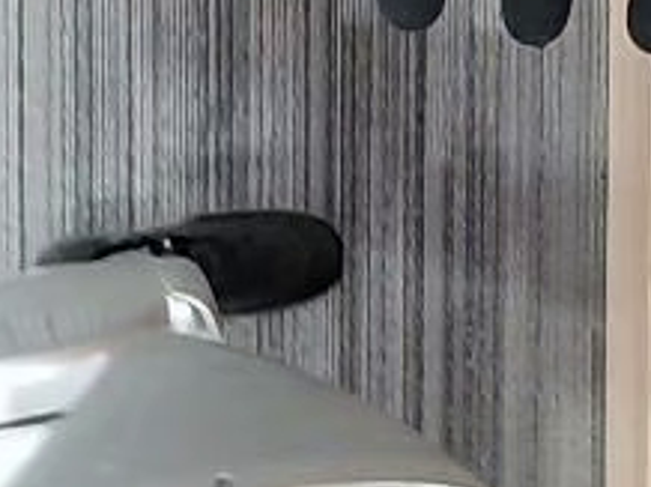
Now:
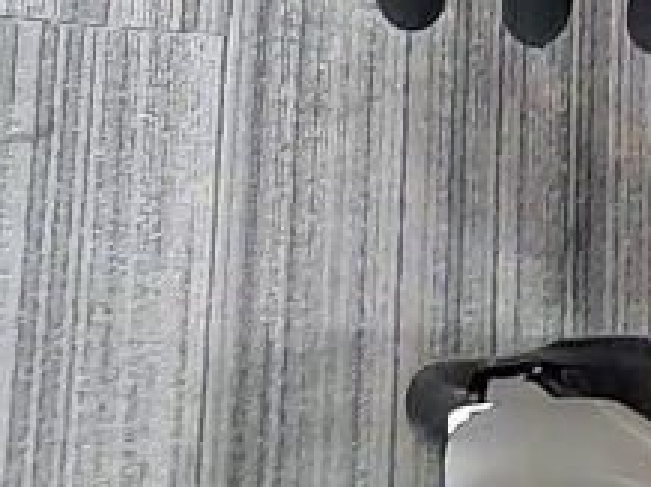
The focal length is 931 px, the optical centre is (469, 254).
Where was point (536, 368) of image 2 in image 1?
[163, 242]
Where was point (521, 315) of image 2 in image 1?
[160, 190]
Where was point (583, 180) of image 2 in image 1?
[224, 53]
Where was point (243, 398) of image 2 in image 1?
out of view
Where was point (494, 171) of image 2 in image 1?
[125, 40]
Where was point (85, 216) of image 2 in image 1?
out of view
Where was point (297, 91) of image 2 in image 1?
out of view
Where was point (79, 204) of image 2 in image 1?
out of view
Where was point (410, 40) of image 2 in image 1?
out of view
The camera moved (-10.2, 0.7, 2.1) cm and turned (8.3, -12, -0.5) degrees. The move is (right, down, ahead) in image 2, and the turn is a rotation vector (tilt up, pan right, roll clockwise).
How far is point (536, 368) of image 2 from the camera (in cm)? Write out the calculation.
Same point in image 1: (163, 242)
Lens distortion: small
Without the rotation = (163, 242) rotated by (-8.3, 12, 0.5) degrees = (366, 374)
Parallax in x = 366 − 536 = -170 px
Pixels from centre = 366 − 469 = -103 px
Depth = (focal length × move right − pixels from centre × move ahead) / parallax = (931 × (-10.2) − (-103) × 2.1) / (-170) = (-9496.2 − (-216.3)) / (-170) = -9279.9 / (-170) = 54.6 cm
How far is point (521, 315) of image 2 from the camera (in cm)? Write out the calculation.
Same point in image 1: (160, 190)
Lens distortion: small
Without the rotation = (160, 190) rotated by (-8.3, 12, 0.5) degrees = (365, 324)
Parallax in x = 365 − 521 = -156 px
Pixels from centre = 365 − 469 = -104 px
Depth = (focal length × move right − pixels from centre × move ahead) / parallax = (931 × (-10.2) − (-104) × 2.1) / (-156) = (-9496.2 − (-218.4)) / (-156) = -9277.8 / (-156) = 59.5 cm
